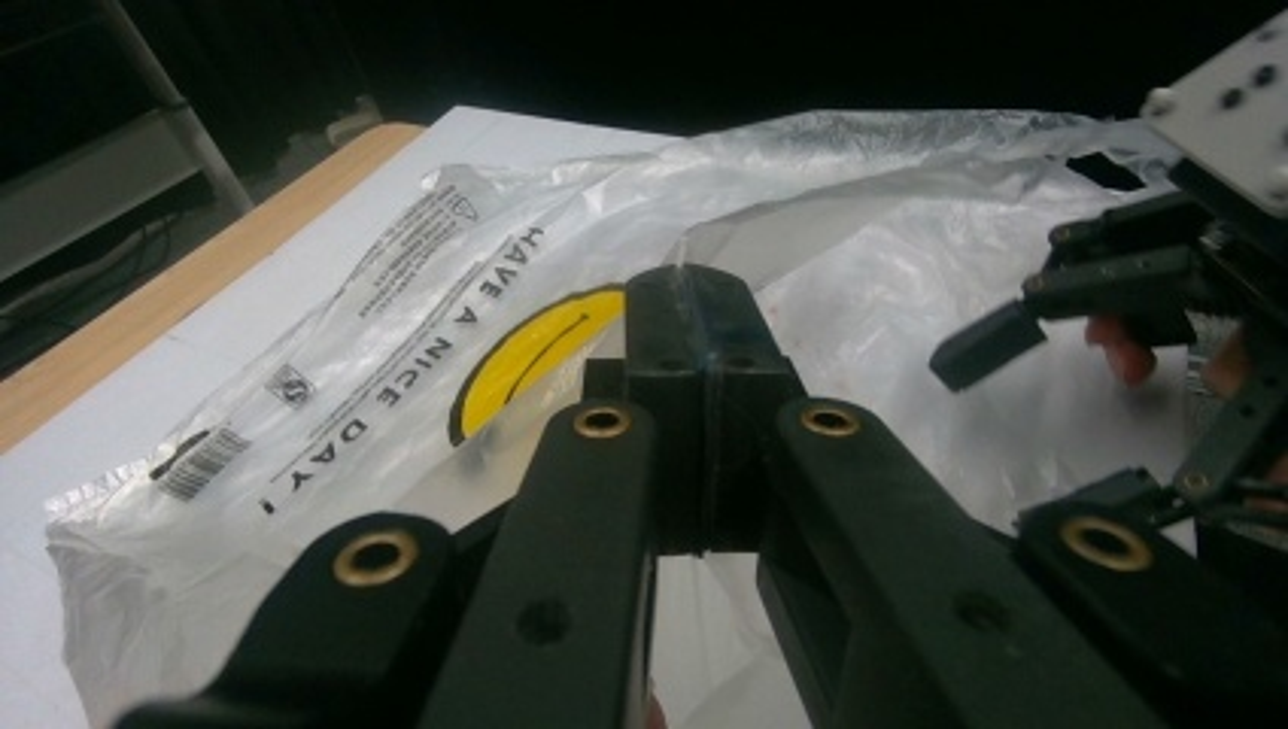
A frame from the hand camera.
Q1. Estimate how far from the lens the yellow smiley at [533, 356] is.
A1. 32.5cm

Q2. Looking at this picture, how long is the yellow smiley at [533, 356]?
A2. 10.9cm

